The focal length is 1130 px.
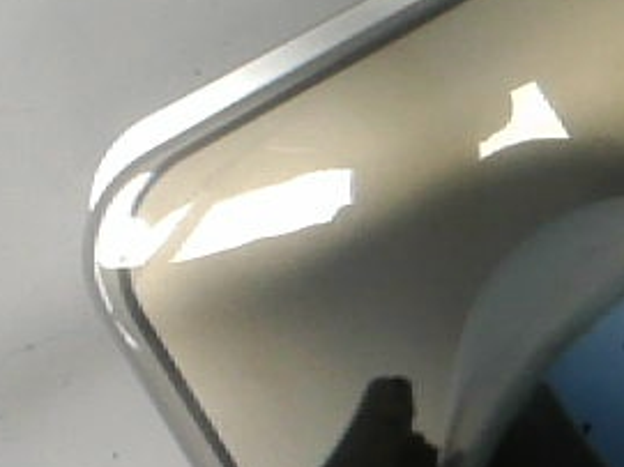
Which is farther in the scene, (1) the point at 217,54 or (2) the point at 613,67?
(1) the point at 217,54

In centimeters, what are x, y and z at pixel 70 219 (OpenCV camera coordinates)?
(-4.7, -0.3, 23.0)

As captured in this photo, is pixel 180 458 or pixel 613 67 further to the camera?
pixel 180 458

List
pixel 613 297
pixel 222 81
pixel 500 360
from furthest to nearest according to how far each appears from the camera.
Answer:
pixel 222 81, pixel 613 297, pixel 500 360

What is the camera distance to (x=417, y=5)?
0.184 metres

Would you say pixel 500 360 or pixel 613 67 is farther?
pixel 613 67

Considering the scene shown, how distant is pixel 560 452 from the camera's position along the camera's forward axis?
99 millimetres

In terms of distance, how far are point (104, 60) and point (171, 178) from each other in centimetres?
4.7

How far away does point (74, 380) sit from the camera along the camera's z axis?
23.4 cm

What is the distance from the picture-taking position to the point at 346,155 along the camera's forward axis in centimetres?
18.6

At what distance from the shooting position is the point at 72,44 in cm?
22.6

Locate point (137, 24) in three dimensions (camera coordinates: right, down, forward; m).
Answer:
(-0.033, -0.040, 0.224)

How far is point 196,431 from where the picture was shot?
195 mm

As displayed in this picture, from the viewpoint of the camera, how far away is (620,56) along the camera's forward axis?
18.2 cm

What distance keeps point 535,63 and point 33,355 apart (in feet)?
0.382

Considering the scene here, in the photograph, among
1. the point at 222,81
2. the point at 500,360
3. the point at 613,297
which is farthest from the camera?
the point at 222,81

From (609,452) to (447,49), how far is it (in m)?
0.073

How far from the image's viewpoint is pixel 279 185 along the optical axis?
0.187 meters

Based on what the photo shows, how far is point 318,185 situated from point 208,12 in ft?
0.176

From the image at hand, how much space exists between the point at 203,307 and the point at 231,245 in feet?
0.037

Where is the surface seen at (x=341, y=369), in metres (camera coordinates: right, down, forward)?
(0.005, 0.023, 0.190)

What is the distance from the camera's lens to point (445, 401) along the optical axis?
188 millimetres

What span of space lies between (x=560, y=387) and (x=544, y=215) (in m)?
0.030
